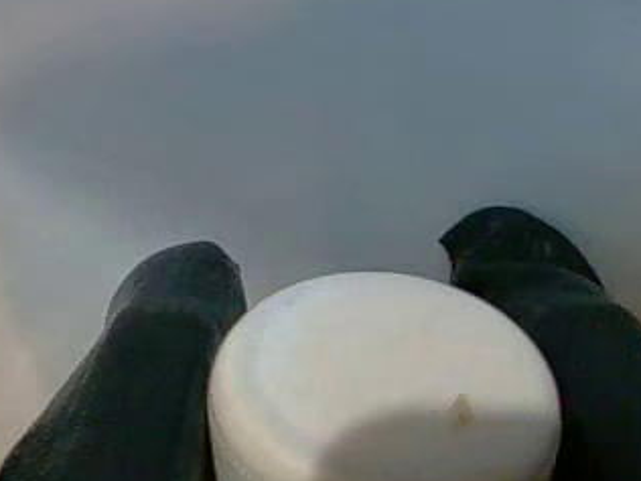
**Question:** Could you estimate how far the white cap located at <382, 445> is from the camera?
A: 254 mm
B: 123 mm
C: 29 mm
D: 60 mm
**Answer:** D

**Question:** Depth reading at the surface at <396, 13>?
A: 90 mm
B: 51 mm
**Answer:** A

**Question:** How far is the surface at <463, 191> from where the picture was taken?
A: 207 mm
B: 92 mm
C: 138 mm
**Answer:** B

**Question:** How much distance separates the camera from the surface at <605, 311>?
A: 127 mm
B: 79 mm
C: 204 mm
**Answer:** B

**Question:** Find the difference in distance from the camera, the surface at <418, 37> versus the surface at <110, 356>.
A: 22 mm
B: 6 mm
C: 3 mm
D: 11 mm
**Answer:** A

